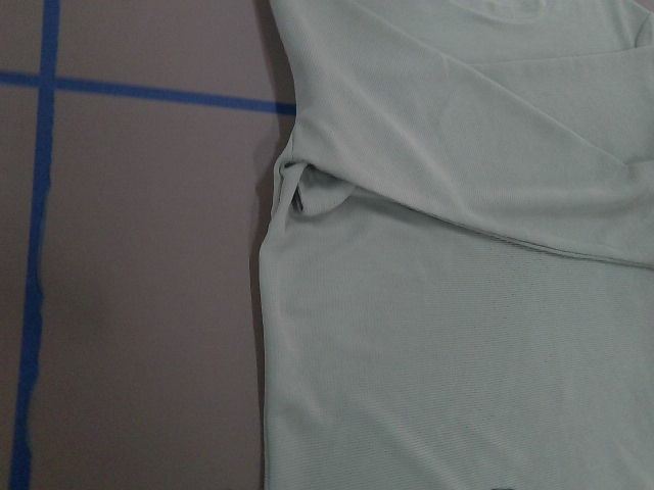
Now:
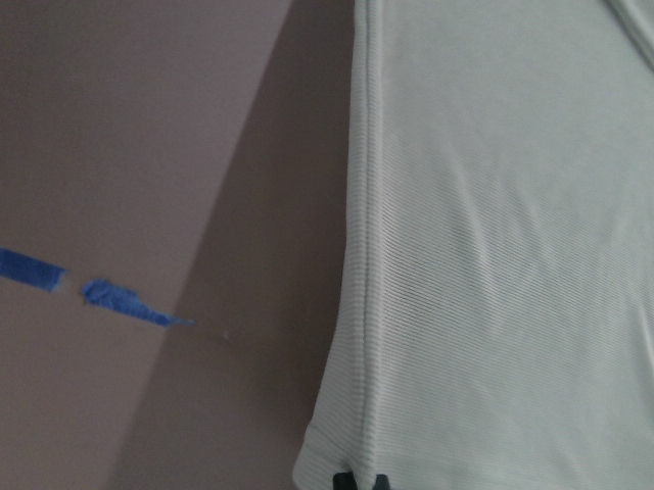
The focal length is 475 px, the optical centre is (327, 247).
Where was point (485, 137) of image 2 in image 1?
[436, 412]
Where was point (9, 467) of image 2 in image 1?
out of view
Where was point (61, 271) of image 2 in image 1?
out of view
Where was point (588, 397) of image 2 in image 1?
out of view
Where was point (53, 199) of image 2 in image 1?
out of view
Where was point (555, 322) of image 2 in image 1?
out of view
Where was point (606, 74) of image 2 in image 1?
[507, 287]
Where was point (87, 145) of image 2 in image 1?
out of view
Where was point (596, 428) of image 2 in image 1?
out of view
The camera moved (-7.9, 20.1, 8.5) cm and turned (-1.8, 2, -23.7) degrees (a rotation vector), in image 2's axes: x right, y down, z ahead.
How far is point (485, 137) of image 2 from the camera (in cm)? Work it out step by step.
Same point in image 1: (436, 412)
Lens distortion: small
With the camera's turn undone = (436, 412) rotated by (1.8, -2, 23.7) degrees = (347, 421)
Disparity in y = 421 - 137 = 284 px
Pixels from centre = 421 - 247 = 174 px
Depth = (focal length · move down - pixels from centre · move ahead) / disparity = (475 · 20.1 - 174 · 8.5) / 284 = (9547.5 - 1479) / 284 = 8068.5 / 284 = 28.4 cm
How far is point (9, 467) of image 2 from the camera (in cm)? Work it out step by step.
Same point in image 1: out of view, so can't triangulate
Depth by eye ≈ 17.9 cm
